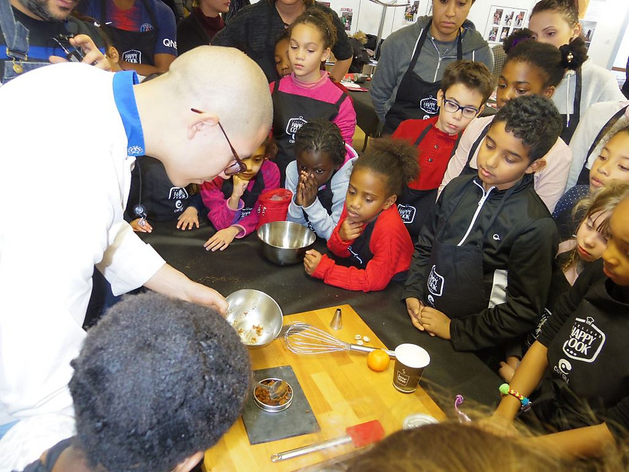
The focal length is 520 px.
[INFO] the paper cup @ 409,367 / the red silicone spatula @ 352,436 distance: 19 centimetres
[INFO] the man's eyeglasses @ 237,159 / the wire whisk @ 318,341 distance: 45 centimetres
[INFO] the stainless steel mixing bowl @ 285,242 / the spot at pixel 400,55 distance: 106 centimetres
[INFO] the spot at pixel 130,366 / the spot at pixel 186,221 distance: 113 centimetres
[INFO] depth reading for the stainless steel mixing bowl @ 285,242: 169 centimetres
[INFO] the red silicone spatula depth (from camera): 96 centimetres
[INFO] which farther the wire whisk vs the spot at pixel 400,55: the spot at pixel 400,55
